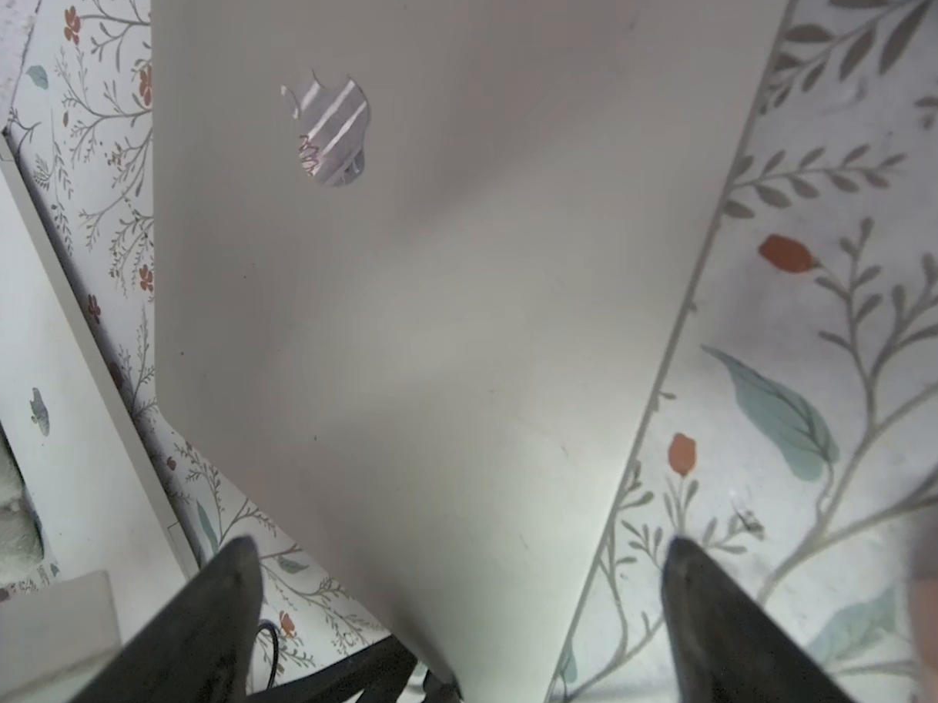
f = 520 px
What 3D move, in the hand's own frame, puts the fingertips on the grey laptop @ (490,305)? Tell me briefly.

Head 6 millimetres right, 23 millimetres up and 52 millimetres forward.

